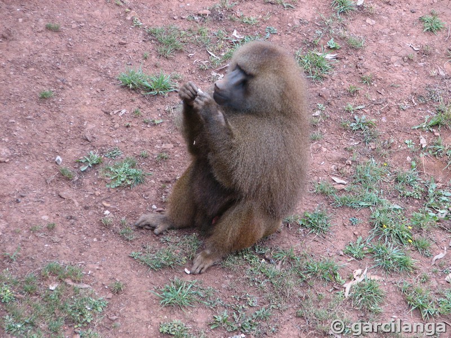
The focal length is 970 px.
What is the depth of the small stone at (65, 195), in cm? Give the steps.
Opposite edges: (58, 194), (71, 195)
Actual span ≈ 14.0 cm
Span in pixels = √((71 - 58)² + (195 - 194)²) = 13 px
Distance from the camera = focal length · actual span / span in pixels = 970 · 14.0 / 13 = 1044.6 cm
